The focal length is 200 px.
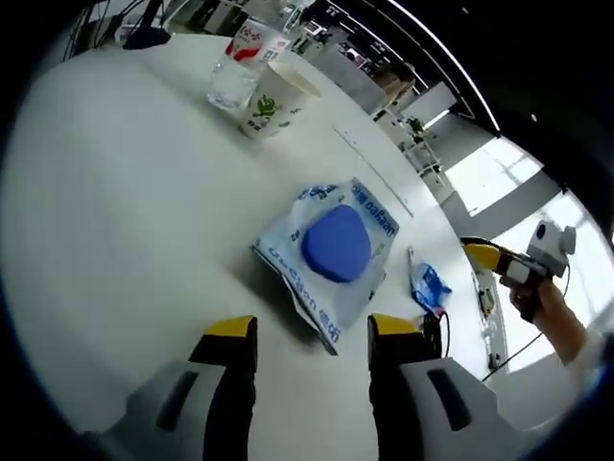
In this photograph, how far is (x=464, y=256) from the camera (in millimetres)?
1007

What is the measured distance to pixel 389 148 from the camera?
0.719 m

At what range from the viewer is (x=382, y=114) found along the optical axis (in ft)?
8.473

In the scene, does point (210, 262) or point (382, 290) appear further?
point (382, 290)

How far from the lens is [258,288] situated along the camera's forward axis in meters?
0.137

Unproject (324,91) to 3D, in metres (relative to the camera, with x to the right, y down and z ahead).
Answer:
(0.040, -0.442, 0.550)

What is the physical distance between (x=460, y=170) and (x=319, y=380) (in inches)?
181.99

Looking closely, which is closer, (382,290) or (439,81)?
(382,290)

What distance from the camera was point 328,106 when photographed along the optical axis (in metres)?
0.474

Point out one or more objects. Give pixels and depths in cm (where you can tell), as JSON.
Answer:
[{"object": "clear glass", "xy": [230, 84]}, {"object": "white desk", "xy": [115, 212]}, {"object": "white carton", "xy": [254, 40]}, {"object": "paper cup", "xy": [273, 101], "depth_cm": 16.7}]

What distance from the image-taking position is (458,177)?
326.8 cm

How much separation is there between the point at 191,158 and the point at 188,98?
10.5cm

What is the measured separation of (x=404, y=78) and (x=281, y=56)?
7.299 feet

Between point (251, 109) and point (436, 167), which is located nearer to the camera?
point (251, 109)

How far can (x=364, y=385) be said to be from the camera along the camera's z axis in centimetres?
14.7

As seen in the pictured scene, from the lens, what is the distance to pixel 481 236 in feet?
7.050

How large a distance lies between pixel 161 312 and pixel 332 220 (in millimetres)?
176

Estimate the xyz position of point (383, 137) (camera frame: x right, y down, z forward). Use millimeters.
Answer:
(292, -373, 742)
